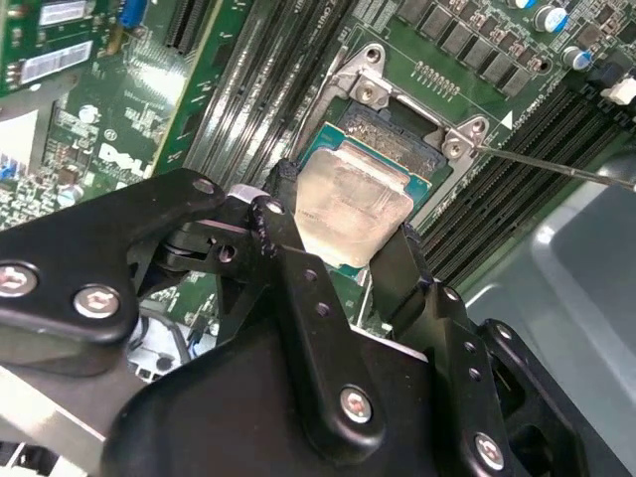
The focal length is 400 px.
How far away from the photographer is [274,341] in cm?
7.4

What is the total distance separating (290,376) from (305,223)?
85 mm

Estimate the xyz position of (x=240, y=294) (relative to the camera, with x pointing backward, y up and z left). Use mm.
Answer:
(-104, -15, 20)

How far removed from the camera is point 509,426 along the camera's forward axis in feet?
0.311

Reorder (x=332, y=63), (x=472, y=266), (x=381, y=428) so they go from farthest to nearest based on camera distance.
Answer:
(x=472, y=266), (x=332, y=63), (x=381, y=428)

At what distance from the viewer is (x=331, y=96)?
0.537 feet

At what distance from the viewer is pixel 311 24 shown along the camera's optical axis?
148 mm

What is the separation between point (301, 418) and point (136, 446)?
2.4 cm

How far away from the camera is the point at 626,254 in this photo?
158 millimetres

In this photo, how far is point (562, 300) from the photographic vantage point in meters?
0.173

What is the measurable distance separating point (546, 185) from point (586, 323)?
65 millimetres

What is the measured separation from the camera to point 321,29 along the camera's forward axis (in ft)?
0.490

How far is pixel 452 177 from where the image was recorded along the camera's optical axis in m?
0.183

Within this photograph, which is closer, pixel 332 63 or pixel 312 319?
pixel 312 319

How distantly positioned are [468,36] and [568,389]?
14.2cm

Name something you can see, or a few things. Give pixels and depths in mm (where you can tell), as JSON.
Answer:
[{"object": "thin locking lever", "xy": [556, 170]}, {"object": "cpu", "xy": [353, 200], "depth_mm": 142}]

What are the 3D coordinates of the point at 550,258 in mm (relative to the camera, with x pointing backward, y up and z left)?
(-189, -11, -113)

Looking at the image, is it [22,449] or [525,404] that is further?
[22,449]
